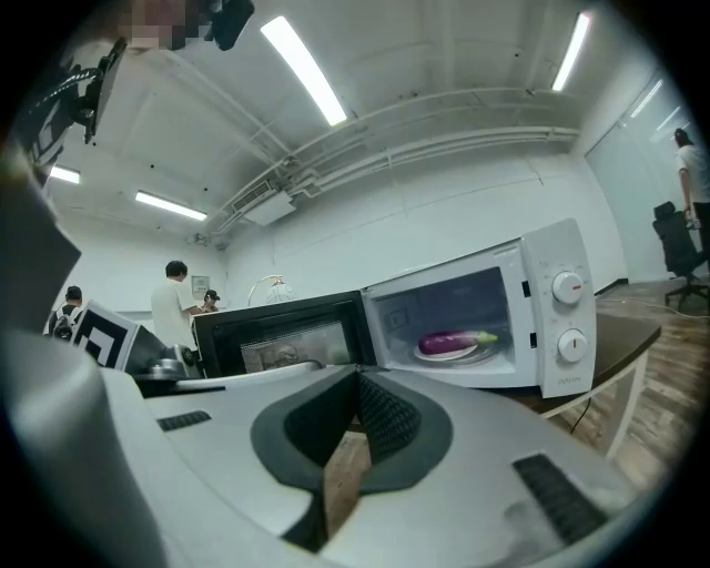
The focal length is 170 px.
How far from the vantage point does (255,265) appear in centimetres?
338.2

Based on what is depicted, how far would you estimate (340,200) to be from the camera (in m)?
2.75

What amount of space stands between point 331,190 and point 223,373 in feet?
10.44

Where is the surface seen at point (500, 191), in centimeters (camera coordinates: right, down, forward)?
(214.0, -133.5, 185.5)

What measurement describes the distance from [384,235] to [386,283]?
2232 millimetres

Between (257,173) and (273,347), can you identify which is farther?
(257,173)

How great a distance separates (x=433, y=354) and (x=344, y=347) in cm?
19.8

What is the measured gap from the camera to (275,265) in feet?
10.40

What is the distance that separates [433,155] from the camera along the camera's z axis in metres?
1.98

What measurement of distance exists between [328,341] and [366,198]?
8.840ft

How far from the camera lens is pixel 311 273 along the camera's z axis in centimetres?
286.6

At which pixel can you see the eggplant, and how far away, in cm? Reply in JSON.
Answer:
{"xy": [455, 342], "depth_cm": 31.1}

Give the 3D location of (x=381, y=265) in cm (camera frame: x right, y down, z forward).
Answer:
(35.5, -22.6, 245.4)

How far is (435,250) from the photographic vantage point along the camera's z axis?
2.19m

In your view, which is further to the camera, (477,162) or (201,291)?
(201,291)

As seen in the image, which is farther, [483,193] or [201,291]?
[201,291]

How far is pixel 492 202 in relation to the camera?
75.35 inches

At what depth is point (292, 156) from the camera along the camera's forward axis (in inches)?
71.97
